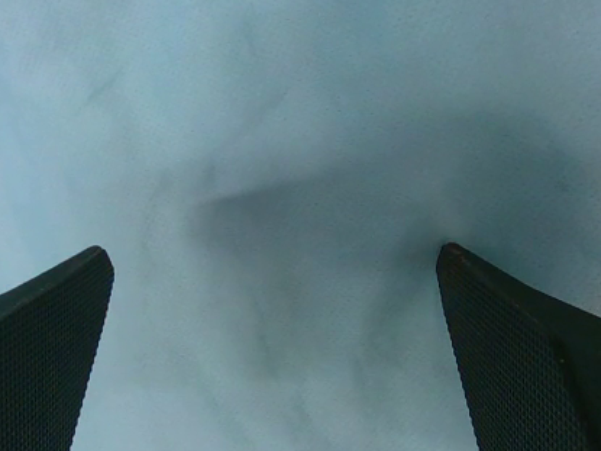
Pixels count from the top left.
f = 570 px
Query: Depth reading at the spot at pixel (383, 147)? In centimeters, please. A rough figure will do.
Result: 15
Query: How far does the spot at pixel (425, 103) lie from the point of view of this shot? In centimeters, please. A rough figure will do.
Result: 14
Query: Measure how far the spot at pixel (155, 137) and the spot at pixel (186, 245) are from each other. In centimeters, please. A rough figure will do.
Result: 3
Query: Of the spot at pixel (430, 208) and the spot at pixel (186, 245), which sits deeper in the scene?
Result: spot at pixel (186, 245)
Query: depth from camera for the spot at pixel (367, 377)
In centimeters, please. A rough figure will do.
Result: 17
Query: I want to know how far the spot at pixel (241, 358) is from the camera. In centimeters, please. A rough figure will do.
Result: 18
